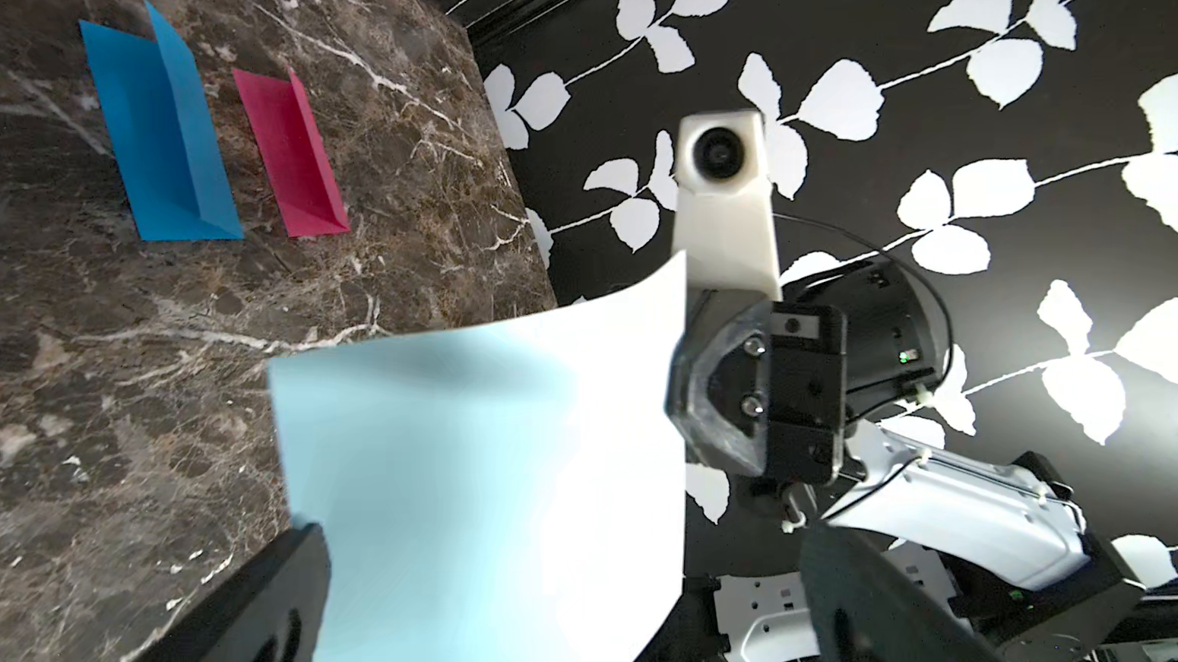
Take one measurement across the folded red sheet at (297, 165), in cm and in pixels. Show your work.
Actual span ≈ 11.9 cm
Edge pixels: (267, 77), (321, 235)
Span in the image = √((321 − 267)² + (235 − 77)²) = 167 px
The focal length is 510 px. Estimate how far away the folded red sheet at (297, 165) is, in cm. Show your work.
Distance from the camera = focal length × actual span ÷ span in the image = 510 × 11.9 ÷ 167 = 36.3 cm
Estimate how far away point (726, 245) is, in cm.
19.3
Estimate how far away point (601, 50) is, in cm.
81.5
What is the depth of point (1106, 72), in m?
0.618
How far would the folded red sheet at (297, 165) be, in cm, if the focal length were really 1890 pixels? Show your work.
Distance from the camera = focal length × actual span ÷ span in the image = 1890 × 11.9 ÷ 167 = 134.7 cm
